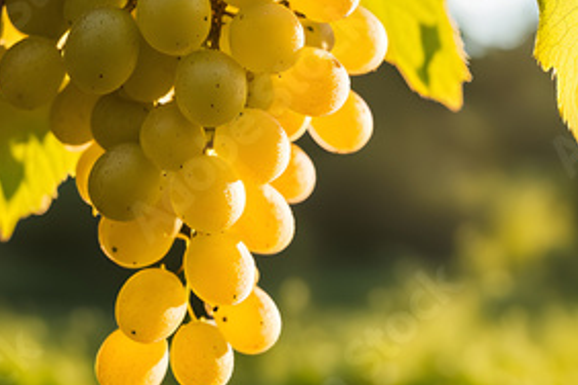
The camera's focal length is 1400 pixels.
- ok so the grape leaf at column 21, row 166 and the yellow grape at column 208, row 193, which one is further away from the camera in this shot
a. the yellow grape
b. the grape leaf
- b
